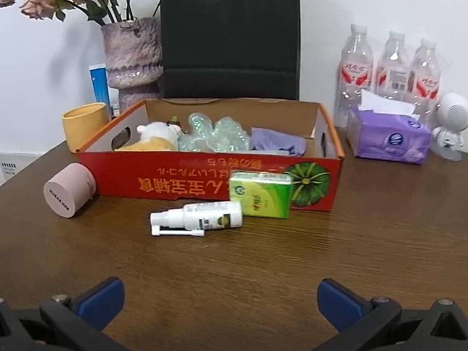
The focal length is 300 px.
Which way, right or left, is the correct direction to pan the camera to centre the red cardboard box at [162, 175]? Answer: Left
If the purple tissue pack at [375, 135] and the green tissue pack at [264, 195] swapped places, would the purple tissue pack at [375, 135] end up farther right in the picture? Answer: No
If the goal is to get the red cardboard box at [162, 175] nearer the photo's vertical midline, should I tap its left or right side? Answer: Left
If this photo were rotated a quarter turn clockwise, which part would the purple tissue pack at [375, 135] end up in, top or bottom? Answer: Bottom
